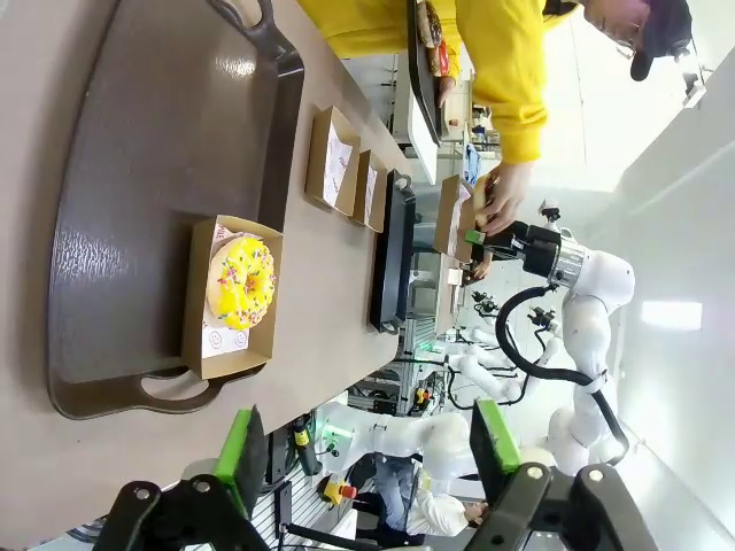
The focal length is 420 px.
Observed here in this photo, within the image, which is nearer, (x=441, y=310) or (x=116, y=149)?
(x=116, y=149)

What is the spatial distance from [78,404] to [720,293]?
3.102 m

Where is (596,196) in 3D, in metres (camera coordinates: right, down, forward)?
(2.708, -0.993, 4.316)

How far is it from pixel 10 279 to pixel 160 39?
22.6 cm

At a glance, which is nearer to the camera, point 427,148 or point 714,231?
point 427,148

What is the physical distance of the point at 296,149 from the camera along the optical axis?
1.770 feet

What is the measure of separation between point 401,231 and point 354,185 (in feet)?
1.382

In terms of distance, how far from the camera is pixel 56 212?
0.714 feet

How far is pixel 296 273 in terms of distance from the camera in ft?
1.890

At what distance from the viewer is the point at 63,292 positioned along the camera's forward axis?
229 millimetres

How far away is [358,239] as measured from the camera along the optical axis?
32.19 inches

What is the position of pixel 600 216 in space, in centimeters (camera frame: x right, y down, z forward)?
(276.3, -76.7, 435.2)

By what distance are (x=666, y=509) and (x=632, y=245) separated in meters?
2.567

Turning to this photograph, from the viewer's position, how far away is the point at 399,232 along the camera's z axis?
1.110 meters

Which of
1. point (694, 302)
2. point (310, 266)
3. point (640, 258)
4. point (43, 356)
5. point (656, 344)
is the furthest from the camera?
point (640, 258)

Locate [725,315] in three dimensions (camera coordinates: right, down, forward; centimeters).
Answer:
(229.6, 21.8, 193.9)

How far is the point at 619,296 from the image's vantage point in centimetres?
66.1

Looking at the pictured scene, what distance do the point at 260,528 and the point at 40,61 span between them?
2.928 ft

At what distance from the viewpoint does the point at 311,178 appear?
0.574 meters

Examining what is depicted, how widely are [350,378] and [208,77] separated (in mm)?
633

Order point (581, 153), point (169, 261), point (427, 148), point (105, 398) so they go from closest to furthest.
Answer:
point (105, 398)
point (169, 261)
point (427, 148)
point (581, 153)

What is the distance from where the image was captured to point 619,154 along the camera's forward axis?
4.066 meters

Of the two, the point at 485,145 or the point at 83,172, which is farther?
the point at 485,145
